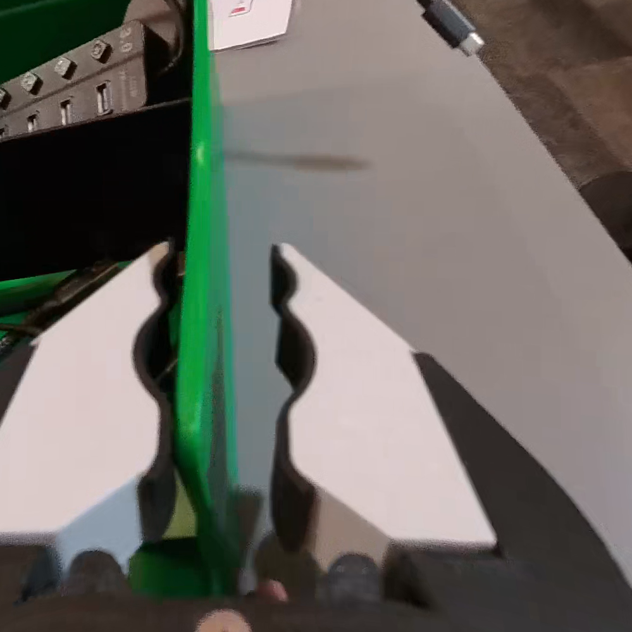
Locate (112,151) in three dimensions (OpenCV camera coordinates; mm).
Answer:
(-74, -60, 170)

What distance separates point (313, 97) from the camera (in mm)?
302

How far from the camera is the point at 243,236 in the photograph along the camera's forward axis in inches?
9.53

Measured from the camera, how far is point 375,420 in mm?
83

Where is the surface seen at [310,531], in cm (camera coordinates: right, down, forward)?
(-0.2, 3.1, 7.6)

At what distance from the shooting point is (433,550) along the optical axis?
0.067 meters

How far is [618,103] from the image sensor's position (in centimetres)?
139.0

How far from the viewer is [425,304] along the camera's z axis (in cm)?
21.3

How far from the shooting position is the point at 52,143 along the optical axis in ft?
0.537

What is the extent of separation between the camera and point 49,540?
0.059 m

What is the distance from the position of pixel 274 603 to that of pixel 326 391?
0.037m

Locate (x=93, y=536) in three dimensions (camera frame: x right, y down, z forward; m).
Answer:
(-0.029, 0.028, 0.063)

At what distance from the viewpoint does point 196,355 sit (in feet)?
0.326
